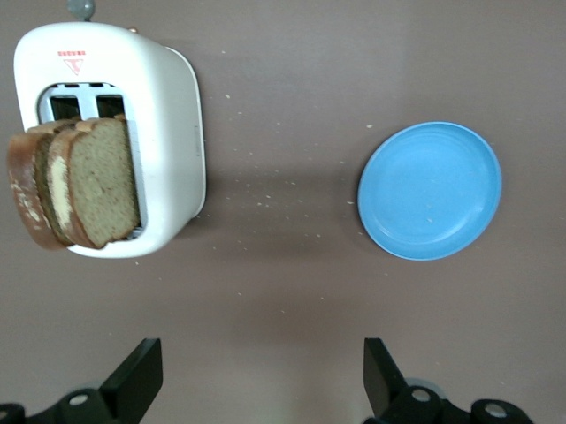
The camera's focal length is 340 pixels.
[INFO] the blue plate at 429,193 horizontal offset from tool tip: right 22 cm
[INFO] shift to point the jaws at the slice at 89,167: left 15 cm and up 9 cm
[INFO] tool-frame up/down offset to the blue plate: up 6 cm
[INFO] the slice at 89,167 forward offset from fingertips along the gripper's pointing direction: 12 cm
[INFO] the blue plate distance to camera: 49 cm
